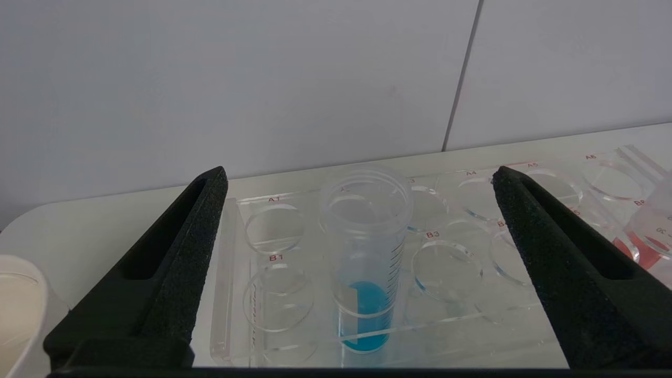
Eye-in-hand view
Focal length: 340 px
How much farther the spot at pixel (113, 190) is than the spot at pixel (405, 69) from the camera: 3.8 cm.
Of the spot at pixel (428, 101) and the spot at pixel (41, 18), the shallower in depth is the spot at pixel (41, 18).
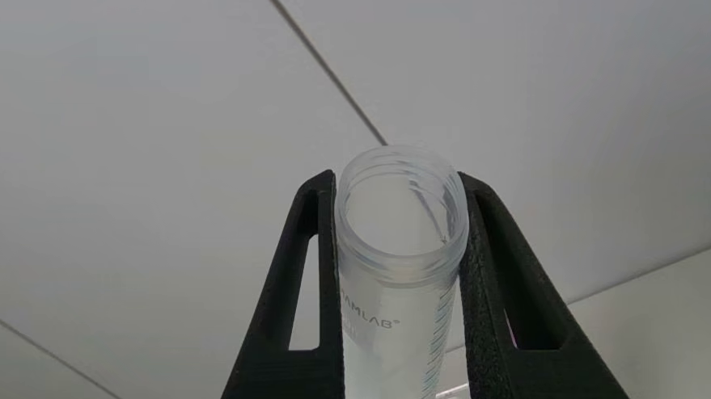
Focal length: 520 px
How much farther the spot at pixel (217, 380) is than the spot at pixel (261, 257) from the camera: 10.3 cm.
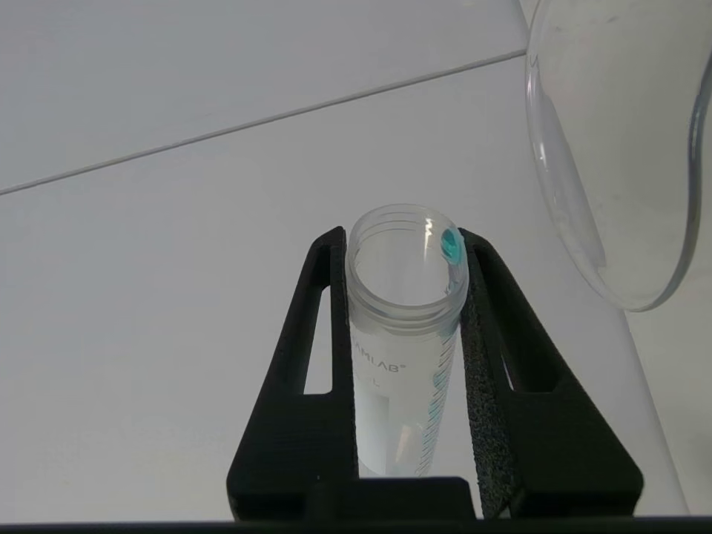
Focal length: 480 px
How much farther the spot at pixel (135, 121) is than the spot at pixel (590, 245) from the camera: 5.7 cm.
